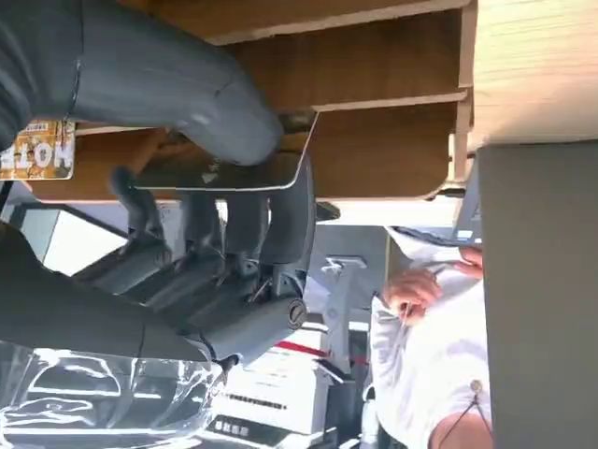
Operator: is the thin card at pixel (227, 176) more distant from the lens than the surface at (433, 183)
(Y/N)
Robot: N
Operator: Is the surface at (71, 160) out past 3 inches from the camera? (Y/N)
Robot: Y
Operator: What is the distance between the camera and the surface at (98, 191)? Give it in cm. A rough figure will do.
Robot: 18 centimeters
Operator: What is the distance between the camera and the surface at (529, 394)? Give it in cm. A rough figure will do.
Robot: 21 centimeters
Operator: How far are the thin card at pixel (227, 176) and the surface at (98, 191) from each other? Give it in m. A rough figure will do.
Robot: 0.09 meters
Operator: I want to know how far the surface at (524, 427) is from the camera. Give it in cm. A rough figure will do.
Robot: 20 centimeters
